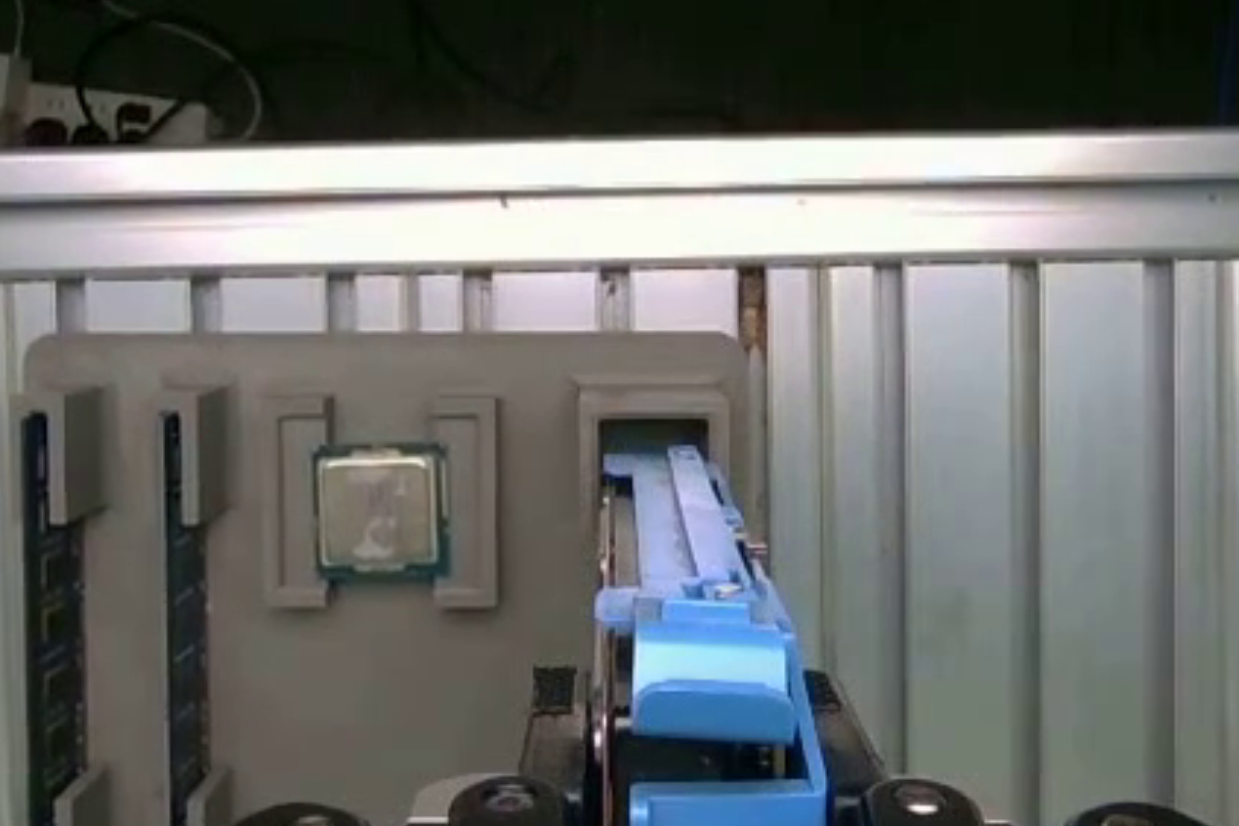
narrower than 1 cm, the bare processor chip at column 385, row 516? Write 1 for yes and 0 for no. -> 0
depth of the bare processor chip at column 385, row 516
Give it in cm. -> Estimated at 31.8 cm.
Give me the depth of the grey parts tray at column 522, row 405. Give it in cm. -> That's 33.0 cm.
